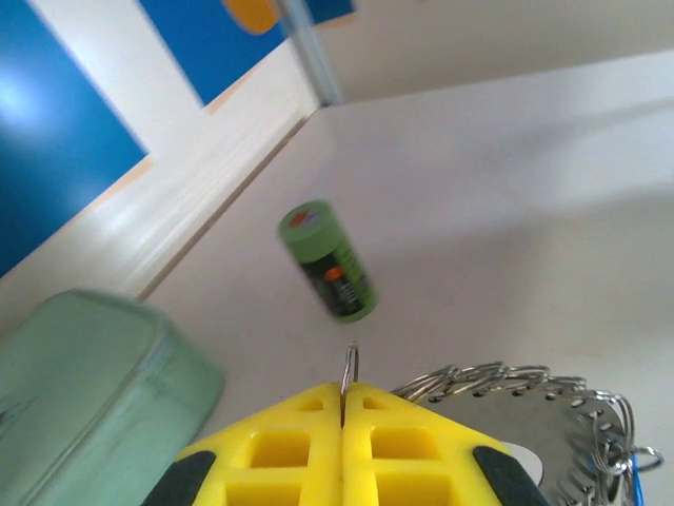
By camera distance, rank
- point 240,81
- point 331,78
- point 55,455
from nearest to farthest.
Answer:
point 55,455 < point 240,81 < point 331,78

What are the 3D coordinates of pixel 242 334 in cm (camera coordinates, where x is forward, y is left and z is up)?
(42.9, 9.8, -8.5)

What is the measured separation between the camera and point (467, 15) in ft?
2.130

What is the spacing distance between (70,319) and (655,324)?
49.1 cm

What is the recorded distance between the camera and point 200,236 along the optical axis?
0.639 metres

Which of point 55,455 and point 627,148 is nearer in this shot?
point 55,455

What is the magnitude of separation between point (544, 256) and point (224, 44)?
0.597m

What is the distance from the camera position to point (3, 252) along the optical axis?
0.457 metres

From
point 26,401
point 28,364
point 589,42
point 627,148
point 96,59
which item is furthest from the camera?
point 589,42

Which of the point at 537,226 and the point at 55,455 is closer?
the point at 55,455

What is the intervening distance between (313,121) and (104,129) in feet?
1.203

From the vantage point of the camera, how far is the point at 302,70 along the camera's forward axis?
0.831 metres

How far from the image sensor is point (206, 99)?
65.7 centimetres

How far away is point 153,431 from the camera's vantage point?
0.321 m

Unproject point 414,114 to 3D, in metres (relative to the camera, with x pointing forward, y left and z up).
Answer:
(0.638, -0.119, 0.213)

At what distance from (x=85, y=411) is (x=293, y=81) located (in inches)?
27.15

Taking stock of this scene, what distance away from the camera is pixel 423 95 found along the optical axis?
26.56 inches

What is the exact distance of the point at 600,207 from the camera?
0.365 m

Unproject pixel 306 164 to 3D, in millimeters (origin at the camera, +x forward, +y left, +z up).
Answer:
(659, 49, 139)

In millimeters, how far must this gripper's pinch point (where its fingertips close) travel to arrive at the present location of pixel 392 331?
270

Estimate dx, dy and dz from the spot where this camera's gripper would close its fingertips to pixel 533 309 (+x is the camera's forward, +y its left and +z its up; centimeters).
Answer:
(22.5, -15.0, -0.9)

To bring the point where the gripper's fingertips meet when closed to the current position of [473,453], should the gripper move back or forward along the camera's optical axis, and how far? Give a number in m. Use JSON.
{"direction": "back", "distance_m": 0.031}

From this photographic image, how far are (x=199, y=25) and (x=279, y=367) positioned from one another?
549 mm

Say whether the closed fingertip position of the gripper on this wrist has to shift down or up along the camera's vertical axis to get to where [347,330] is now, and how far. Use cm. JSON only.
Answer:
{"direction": "down", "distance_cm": 3.6}

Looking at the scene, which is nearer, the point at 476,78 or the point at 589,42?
the point at 589,42

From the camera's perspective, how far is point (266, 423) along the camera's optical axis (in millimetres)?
73

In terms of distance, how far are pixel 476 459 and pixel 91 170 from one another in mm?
588
